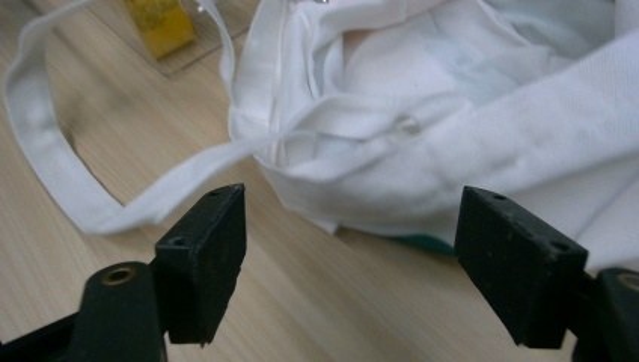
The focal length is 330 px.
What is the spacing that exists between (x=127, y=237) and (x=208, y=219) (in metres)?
0.14

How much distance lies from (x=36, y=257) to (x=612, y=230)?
11.25 inches

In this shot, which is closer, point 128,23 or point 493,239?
point 493,239

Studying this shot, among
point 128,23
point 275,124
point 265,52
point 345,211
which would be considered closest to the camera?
point 345,211

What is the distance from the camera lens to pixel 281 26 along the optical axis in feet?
0.80

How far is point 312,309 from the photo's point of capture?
161mm

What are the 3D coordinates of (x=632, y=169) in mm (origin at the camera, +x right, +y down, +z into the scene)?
(117, -4, 122)

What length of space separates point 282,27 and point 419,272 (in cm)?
19.5

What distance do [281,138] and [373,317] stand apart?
0.10 metres

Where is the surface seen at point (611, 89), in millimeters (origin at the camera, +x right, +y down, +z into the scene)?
(100, -31, 111)

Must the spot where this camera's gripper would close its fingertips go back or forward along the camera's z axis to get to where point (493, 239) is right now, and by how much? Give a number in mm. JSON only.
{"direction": "back", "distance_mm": 33}

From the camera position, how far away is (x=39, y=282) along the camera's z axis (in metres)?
0.18

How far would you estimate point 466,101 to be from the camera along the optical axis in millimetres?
127

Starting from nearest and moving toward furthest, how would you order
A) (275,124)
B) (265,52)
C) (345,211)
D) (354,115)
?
(345,211) < (354,115) < (275,124) < (265,52)

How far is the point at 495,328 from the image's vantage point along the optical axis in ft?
0.50

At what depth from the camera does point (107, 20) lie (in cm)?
29.9

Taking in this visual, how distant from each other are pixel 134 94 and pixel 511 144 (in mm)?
249

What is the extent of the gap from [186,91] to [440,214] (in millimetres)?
201

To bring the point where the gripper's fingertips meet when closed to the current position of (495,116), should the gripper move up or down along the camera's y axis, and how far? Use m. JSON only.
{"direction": "up", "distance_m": 0.030}

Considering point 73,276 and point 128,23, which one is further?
point 128,23

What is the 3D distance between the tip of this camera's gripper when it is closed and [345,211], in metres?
0.03

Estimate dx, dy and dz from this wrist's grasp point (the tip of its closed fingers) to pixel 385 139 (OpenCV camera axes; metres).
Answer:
(0.019, -0.024, 0.026)

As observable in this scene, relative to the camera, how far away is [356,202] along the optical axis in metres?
0.13

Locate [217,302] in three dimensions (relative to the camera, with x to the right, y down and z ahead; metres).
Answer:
(-0.024, 0.028, 0.076)

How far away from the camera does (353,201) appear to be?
0.431 ft

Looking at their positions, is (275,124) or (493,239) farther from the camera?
(275,124)

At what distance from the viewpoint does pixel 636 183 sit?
0.13 metres
